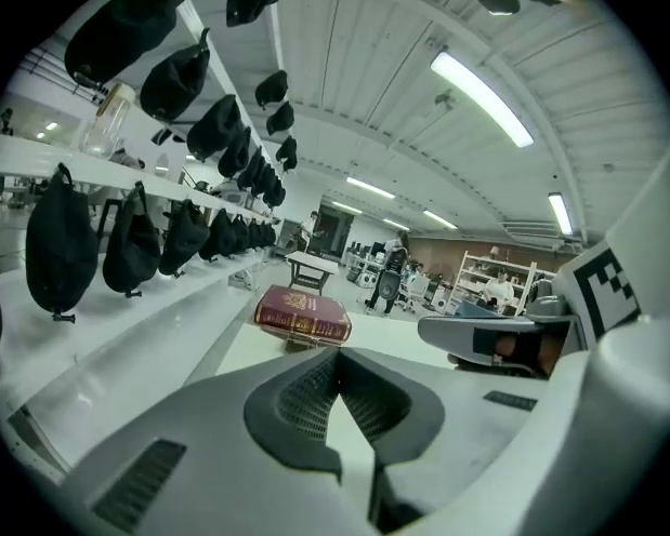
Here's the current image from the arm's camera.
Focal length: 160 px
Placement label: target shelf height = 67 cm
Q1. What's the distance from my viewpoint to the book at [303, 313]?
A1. 36 centimetres

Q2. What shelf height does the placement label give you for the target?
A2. The target shelf height is 67 cm.

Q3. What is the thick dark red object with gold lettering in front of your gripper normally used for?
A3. Reading

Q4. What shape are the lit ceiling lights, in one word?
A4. Rectangular

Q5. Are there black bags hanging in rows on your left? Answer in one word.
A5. Yes

